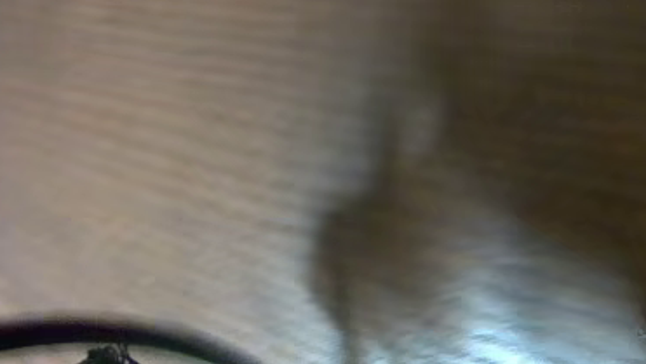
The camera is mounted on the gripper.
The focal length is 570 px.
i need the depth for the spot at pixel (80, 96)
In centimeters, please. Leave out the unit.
16.2

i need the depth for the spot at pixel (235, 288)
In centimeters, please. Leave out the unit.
14.0

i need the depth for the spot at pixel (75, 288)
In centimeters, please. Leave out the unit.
17.0

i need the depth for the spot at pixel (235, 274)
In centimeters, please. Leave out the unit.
13.9

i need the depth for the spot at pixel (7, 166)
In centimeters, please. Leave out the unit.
18.1

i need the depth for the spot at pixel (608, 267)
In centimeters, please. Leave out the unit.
9.4

